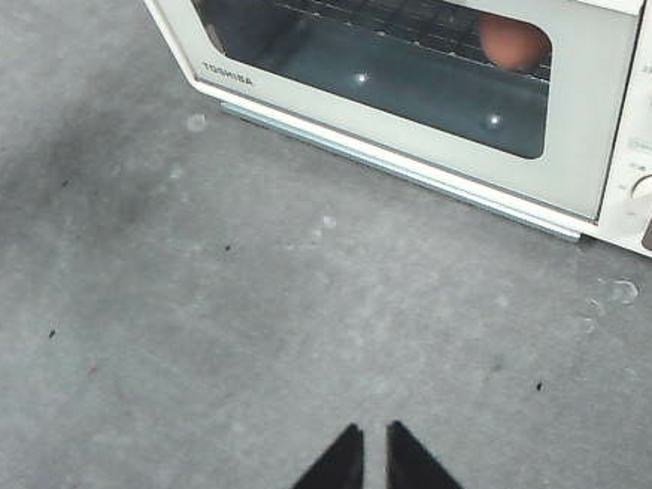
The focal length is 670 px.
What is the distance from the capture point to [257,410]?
1.254 ft

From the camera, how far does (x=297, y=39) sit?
49.0 cm

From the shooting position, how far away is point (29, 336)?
1.457 ft

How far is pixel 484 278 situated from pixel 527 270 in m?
0.026

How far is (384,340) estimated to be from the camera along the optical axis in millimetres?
388

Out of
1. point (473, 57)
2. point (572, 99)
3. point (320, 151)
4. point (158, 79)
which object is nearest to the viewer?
point (572, 99)

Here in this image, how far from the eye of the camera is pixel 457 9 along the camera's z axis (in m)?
0.311

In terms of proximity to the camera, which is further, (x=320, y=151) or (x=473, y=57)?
(x=320, y=151)

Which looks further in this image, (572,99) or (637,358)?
(637,358)

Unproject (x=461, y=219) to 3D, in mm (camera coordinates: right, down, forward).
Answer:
(86, -16, 421)

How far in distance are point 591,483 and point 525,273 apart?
12.4 centimetres

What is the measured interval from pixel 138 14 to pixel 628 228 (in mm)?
449

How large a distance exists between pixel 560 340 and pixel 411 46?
22.6 centimetres

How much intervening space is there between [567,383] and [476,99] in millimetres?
191

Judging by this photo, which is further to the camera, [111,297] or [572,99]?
[111,297]

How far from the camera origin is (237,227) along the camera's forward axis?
0.455 metres

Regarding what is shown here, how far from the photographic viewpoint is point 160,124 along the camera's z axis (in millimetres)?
522

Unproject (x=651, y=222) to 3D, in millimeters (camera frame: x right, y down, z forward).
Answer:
(148, -10, 299)

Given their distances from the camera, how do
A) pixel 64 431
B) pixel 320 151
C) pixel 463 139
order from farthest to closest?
pixel 320 151 → pixel 64 431 → pixel 463 139

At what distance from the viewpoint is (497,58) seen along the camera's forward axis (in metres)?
0.332

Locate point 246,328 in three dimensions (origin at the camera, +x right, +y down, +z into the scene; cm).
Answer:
(-4.8, 5.2, 41.3)

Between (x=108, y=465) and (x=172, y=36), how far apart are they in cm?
26.9

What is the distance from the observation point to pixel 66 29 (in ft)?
1.997
